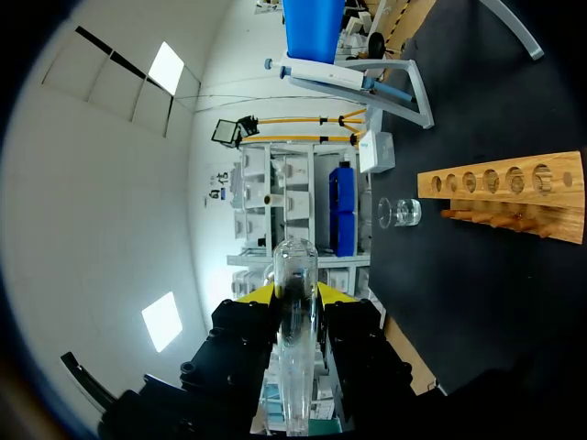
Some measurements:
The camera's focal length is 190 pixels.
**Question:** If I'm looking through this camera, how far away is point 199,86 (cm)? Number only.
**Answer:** 231.2

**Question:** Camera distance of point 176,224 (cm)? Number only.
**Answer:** 215.6

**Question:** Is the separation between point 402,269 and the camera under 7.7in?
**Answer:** No.

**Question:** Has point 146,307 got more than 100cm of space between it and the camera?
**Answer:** Yes.

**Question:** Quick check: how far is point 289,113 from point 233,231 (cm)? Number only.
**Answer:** 169.7

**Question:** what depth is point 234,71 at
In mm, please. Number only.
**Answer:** 2280

